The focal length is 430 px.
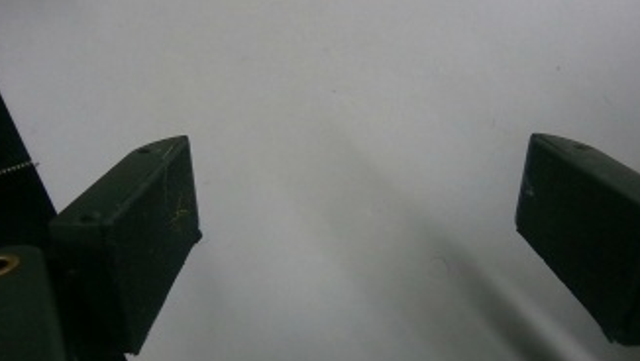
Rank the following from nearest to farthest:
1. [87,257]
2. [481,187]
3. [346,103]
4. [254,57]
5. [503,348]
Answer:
[87,257]
[503,348]
[481,187]
[346,103]
[254,57]

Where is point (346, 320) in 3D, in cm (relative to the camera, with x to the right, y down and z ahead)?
(0.9, 4.5, 13.7)

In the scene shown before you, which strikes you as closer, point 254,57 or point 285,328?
point 285,328

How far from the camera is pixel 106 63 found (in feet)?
0.695

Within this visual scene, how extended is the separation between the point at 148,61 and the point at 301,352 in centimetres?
15.3

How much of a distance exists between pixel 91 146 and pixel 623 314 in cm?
19.9

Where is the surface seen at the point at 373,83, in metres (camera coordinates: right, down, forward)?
(0.022, -0.040, 0.173)

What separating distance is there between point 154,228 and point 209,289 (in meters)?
0.075

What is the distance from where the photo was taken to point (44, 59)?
22.4cm

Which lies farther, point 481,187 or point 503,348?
point 481,187

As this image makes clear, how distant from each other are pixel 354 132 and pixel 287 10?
77 mm

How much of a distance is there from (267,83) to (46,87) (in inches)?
4.71

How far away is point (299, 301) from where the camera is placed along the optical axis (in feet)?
0.469

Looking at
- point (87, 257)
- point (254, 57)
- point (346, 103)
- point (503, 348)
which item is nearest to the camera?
point (87, 257)

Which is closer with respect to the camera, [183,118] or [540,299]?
[540,299]

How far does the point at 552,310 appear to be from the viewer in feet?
0.411

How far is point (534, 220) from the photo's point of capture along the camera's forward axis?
0.097m

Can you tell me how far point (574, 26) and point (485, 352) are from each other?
0.128m

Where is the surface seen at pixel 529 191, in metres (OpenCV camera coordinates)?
(0.049, 0.002, 0.099)

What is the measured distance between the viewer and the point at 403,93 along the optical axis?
16.8 centimetres

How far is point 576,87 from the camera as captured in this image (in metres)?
0.153

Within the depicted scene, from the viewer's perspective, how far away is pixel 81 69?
0.215 meters

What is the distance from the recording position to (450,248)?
140 millimetres
